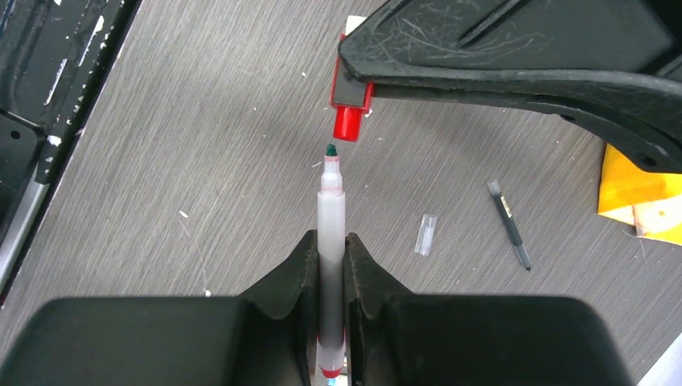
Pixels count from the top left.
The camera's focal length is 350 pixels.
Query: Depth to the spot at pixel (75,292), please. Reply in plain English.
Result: Looking through the camera, the spot at pixel (75,292) is about 30.7 cm away.
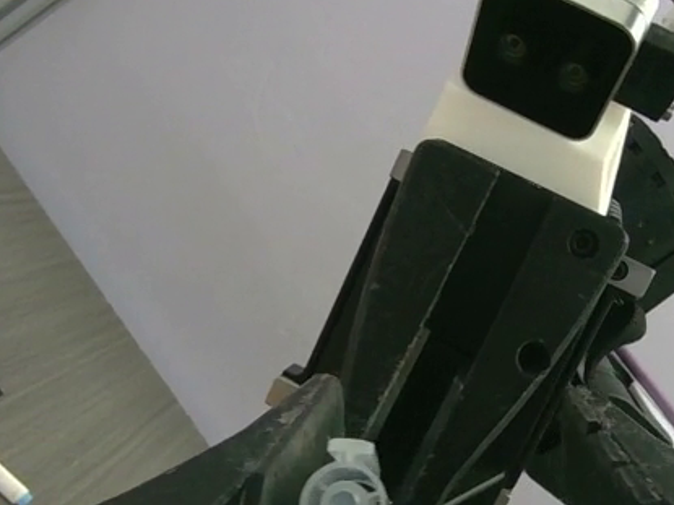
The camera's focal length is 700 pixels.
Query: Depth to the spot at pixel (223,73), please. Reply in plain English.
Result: Looking through the camera, the spot at pixel (223,73) is about 77.5 cm away.
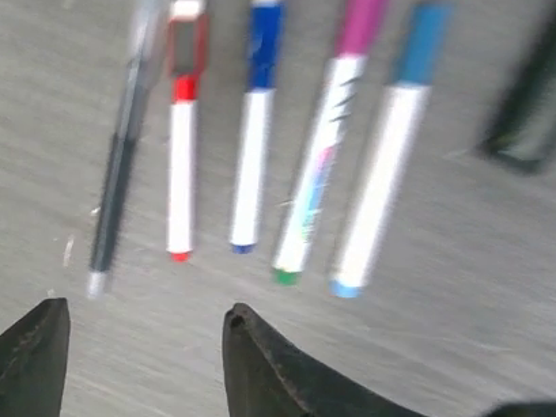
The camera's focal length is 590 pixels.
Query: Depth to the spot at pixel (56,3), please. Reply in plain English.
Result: Looking through the camera, the spot at pixel (56,3) is about 23.9 cm away.
